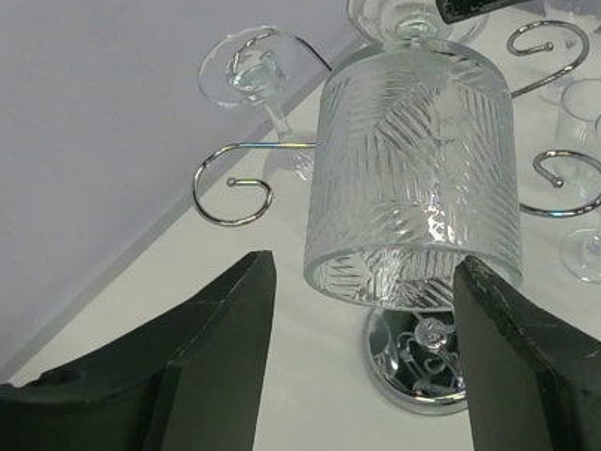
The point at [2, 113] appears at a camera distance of 23.1in.
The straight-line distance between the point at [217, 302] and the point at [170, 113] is 25.9in.
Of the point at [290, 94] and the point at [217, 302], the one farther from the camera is the point at [290, 94].
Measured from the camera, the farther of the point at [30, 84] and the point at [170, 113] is the point at [170, 113].
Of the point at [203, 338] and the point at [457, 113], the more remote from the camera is the point at [457, 113].
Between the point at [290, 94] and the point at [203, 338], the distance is 31.9in.
